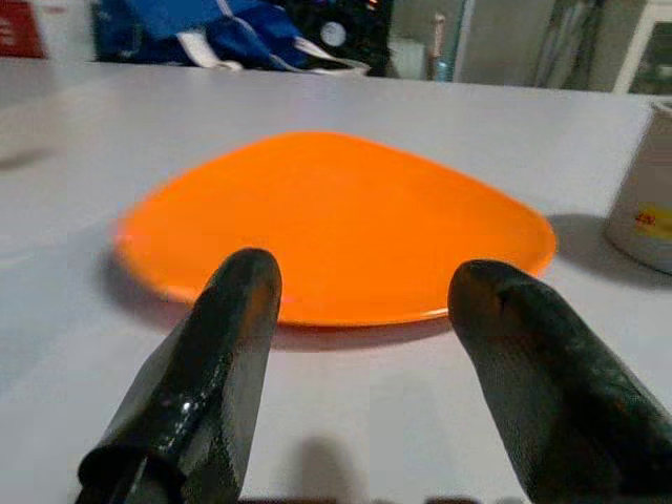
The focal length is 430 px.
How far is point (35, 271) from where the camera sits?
0.19 meters

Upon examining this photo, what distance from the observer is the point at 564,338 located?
2.59 inches

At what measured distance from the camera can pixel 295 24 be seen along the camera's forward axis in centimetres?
86.4

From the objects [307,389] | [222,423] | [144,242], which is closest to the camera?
[222,423]

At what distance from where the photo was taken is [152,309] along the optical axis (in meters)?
0.17

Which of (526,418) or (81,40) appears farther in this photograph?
(81,40)

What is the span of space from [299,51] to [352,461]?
824 mm

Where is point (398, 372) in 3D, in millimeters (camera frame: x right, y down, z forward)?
(23, 44, 151)

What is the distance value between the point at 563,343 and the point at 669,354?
142 mm

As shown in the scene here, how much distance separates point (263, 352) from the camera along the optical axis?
0.09m

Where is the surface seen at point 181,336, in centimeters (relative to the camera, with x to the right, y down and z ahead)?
(-2.4, 1.4, 6.6)

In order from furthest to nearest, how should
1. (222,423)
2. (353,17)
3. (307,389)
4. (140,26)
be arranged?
(353,17) → (140,26) → (307,389) → (222,423)

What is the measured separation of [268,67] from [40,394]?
750 mm

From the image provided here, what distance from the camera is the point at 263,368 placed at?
87 mm

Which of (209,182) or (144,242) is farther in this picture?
(209,182)

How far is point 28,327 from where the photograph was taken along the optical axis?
0.527ft

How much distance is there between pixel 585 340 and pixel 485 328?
22mm

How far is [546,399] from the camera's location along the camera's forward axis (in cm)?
6.5

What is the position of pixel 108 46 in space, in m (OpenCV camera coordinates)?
(-0.426, -0.382, 0.797)

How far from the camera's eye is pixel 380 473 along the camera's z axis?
0.12 meters

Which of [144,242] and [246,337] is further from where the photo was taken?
[144,242]

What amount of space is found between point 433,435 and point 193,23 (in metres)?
0.82
